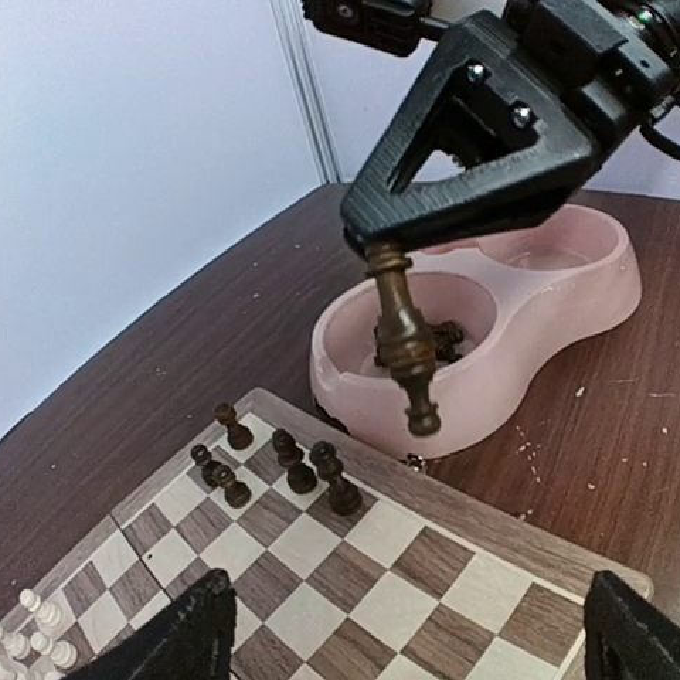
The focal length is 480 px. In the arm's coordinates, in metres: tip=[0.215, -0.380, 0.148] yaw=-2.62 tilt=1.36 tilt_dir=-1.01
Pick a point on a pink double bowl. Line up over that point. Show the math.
Pink double bowl: pixel (540, 289)
Spot straight below the gripper: below the image
Offset right in the image ~ 0.076 m
Offset up in the image ~ 0.239 m
Image right, in the arm's axes = (cos(yaw), sin(yaw)) = (cos(-2.62), sin(-2.62)) = (-0.867, -0.498)
Image up, in the arm's axes = (-sin(yaw), cos(yaw)) = (0.498, -0.867)
Move = offset right * image right + offset up * image up = 0.076 * (-0.867, -0.498) + 0.239 * (0.498, -0.867) = (0.053, -0.245) m
Target = tip + move = (0.215, -0.380) + (0.053, -0.245) = (0.268, -0.625) m
Length of the move = sqrt(0.053**2 + (-0.245)**2) = 0.251 m
Lined up before moving (within 0.02 m)? 0.251 >= 0.02, so no
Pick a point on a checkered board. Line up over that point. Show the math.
Checkered board: pixel (424, 587)
Spot straight below the gripper: below the image
Offset right in the image ~ -0.015 m
Offset up in the image ~ 0.055 m
Image right, in the arm's axes = (cos(yaw), sin(yaw)) = (cos(-2.62), sin(-2.62)) = (-0.867, -0.498)
Image up, in the arm's axes = (-sin(yaw), cos(yaw)) = (0.498, -0.867)
Move = offset right * image right + offset up * image up = -0.015 * (-0.867, -0.498) + 0.055 * (0.498, -0.867) = (0.040, -0.040) m
Target = tip + move = (0.215, -0.380) + (0.040, -0.040) = (0.255, -0.420) m
Length of the move = sqrt(0.040**2 + (-0.040)**2) = 0.057 m
Lined up before moving (within 0.02 m)? 0.057 >= 0.02, so no
